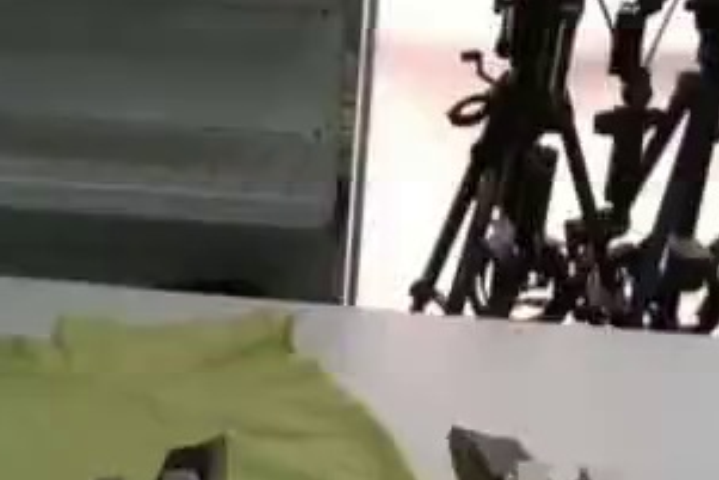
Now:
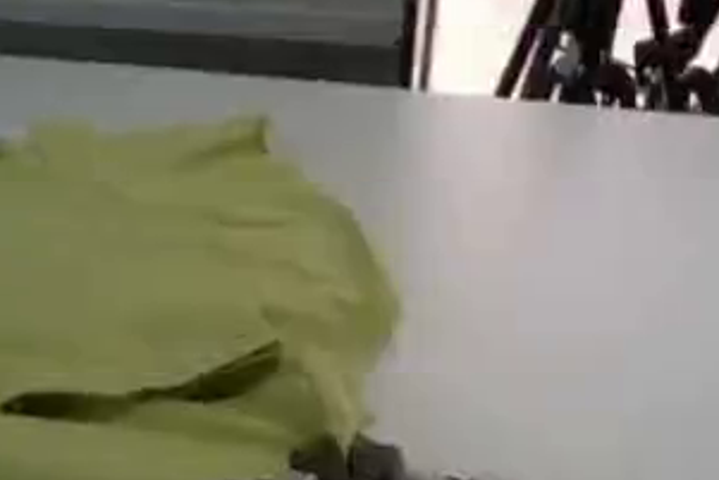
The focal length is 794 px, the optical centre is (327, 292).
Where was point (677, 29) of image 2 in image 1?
[603, 208]
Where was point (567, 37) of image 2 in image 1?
[498, 214]
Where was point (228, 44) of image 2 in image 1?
[152, 217]
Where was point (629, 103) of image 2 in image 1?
[563, 283]
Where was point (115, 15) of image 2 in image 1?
[32, 196]
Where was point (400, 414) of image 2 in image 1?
out of view
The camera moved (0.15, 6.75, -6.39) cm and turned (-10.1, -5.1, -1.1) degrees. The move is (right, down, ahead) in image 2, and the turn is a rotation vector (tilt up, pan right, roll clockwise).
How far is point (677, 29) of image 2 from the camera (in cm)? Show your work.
Same point in image 1: (603, 208)
Lens distortion: small
Corrected for the turn = (603, 208) rotated by (10.1, 5.1, 1.1) degrees = (700, 63)
Parallax in y = 63 - 29 = 34 px
Pixels from centre = 63 - 292 = -229 px
Depth = (focal length × move down - pixels from centre × move ahead) / parallax = (794 × 6.75 - (-229) × (-6.39)) / 34 = (5359.5 - 1463.31) / 34 = 3896.19 / 34 = 114.6 cm
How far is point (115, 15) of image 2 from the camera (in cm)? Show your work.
Same point in image 1: (32, 196)
Lens distortion: small
Corrected for the turn = (32, 196) rotated by (10.1, 5.1, 1.1) degrees = (104, 49)
Parallax in y = 49 - 15 = 34 px
Pixels from centre = 49 - 292 = -243 px
Depth = (focal length × move down - pixels from centre × move ahead) / parallax = (794 × 6.75 - (-243) × (-6.39)) / 34 = (5359.5 - 1552.77) / 34 = 3806.73 / 34 = 112.0 cm
